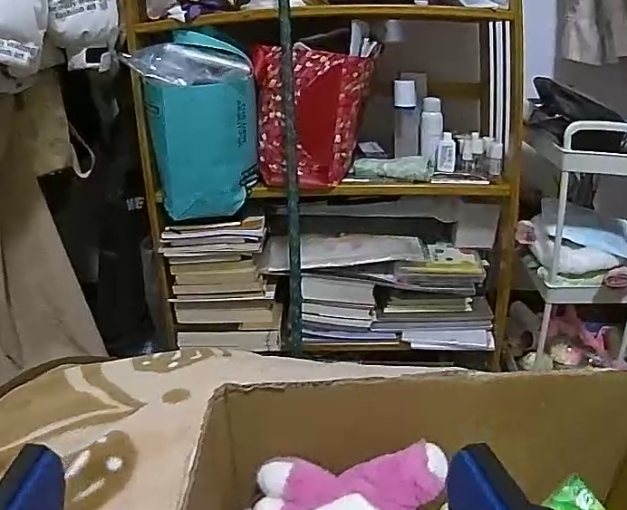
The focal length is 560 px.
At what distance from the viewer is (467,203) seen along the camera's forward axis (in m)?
1.075

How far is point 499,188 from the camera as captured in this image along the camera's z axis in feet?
3.235

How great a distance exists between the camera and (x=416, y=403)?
0.867ft

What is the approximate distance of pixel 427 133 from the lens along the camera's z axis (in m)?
1.058

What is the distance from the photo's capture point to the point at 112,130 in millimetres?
1089

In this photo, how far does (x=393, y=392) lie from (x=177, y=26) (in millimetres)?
831

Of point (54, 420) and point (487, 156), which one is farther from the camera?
point (487, 156)

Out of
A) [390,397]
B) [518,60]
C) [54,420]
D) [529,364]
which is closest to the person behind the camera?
[390,397]

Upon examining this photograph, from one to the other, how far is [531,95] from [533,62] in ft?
0.286

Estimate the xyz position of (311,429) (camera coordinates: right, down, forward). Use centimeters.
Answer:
(0.0, 8.6, 26.9)

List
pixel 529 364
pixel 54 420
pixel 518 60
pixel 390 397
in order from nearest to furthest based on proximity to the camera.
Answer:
pixel 390 397 < pixel 54 420 < pixel 518 60 < pixel 529 364

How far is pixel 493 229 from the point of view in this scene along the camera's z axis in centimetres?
108.0

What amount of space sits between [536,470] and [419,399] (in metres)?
0.095

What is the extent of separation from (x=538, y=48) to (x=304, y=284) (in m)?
0.755

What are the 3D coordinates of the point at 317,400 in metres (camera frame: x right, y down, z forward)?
(0.003, 0.070, 0.263)

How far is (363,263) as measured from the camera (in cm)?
106.6

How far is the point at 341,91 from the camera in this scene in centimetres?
93.5

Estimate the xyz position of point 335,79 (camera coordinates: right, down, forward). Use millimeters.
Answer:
(42, -301, 927)

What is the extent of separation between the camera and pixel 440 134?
3.477 feet

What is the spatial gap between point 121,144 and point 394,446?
0.972 m

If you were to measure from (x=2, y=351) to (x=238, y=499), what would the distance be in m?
0.880

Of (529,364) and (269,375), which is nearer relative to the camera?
(269,375)
